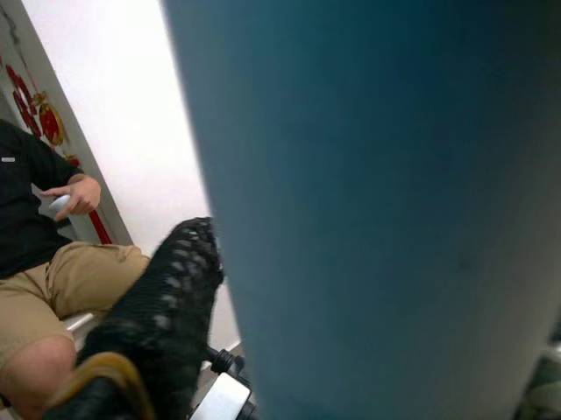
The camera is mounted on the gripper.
Check whether the distance from the camera to the surface at (521, 231) exceeds 0.1 m. Yes or no?
No
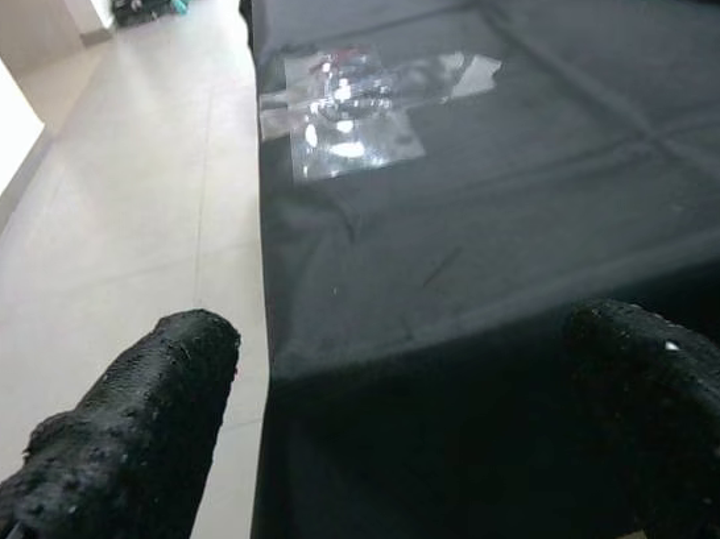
Check whether the distance from the camera to the surface at (489, 187) exceeds 0.5 m. Yes or no?
No
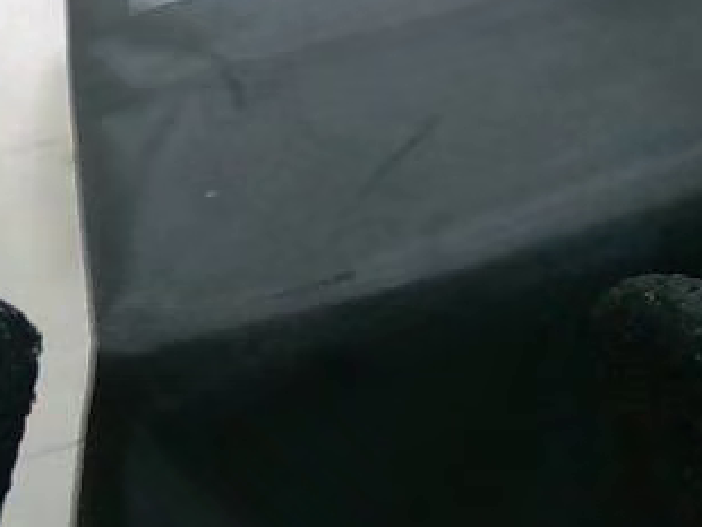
Check whether the distance from the camera to the surface at (361, 23) exceeds 0.6 m. Yes or no?
No
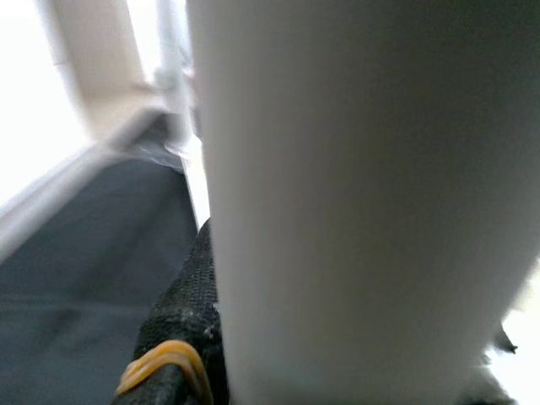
Check whether the distance from the camera to the surface at (390, 280) exceeds 0.032 m. Yes or no?
Yes
